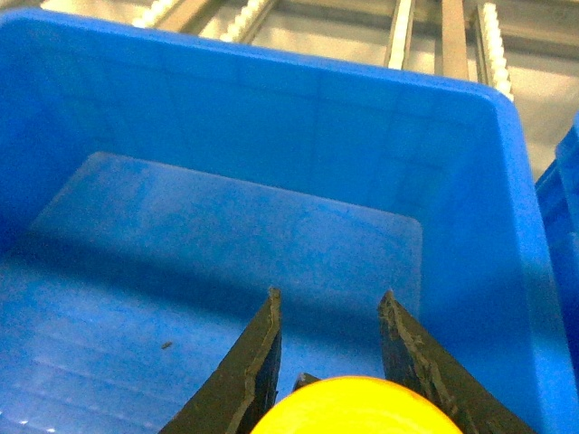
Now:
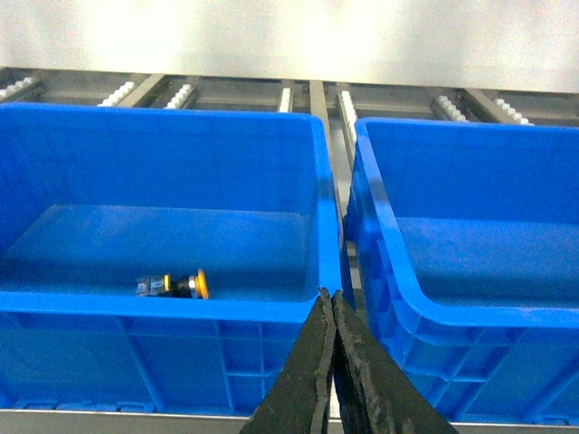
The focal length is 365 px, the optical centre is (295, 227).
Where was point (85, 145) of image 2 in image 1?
[130, 86]
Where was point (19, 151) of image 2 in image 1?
[44, 84]
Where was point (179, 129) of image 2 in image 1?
[268, 83]
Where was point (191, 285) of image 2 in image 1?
hidden
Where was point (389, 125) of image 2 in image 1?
out of view
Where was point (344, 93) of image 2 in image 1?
[487, 7]
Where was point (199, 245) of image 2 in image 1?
[274, 250]
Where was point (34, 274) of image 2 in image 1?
[65, 260]
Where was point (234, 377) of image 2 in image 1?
out of view
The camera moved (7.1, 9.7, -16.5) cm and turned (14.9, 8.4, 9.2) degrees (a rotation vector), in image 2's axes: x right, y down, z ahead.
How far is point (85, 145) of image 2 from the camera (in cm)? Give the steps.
In image 1: (130, 86)
Lens distortion: small
Corrected for the turn = (130, 86) rotated by (-14.9, -8.4, -9.2) degrees = (58, 212)
Disparity in y = 212 − 145 = 67 px
Pixels from centre = 212 − 227 = -15 px
Depth = (focal length × move down − pixels from centre × move ahead) / disparity = (365 × 9.7 − (-15) × (-16.5)) / 67 = (3540.5 − 247.5) / 67 = 3293 / 67 = 49.1 cm
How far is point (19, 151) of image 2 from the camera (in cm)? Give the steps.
In image 1: (44, 84)
Lens distortion: small
Corrected for the turn = (44, 84) rotated by (-14.9, -8.4, -9.2) degrees = (-41, 223)
Disparity in y = 223 − 151 = 72 px
Pixels from centre = 223 − 227 = -4 px
Depth = (focal length × move down − pixels from centre × move ahead) / disparity = (365 × 9.7 − (-4) × (-16.5)) / 72 = (3540.5 − 66) / 72 = 3474.5 / 72 = 48.3 cm
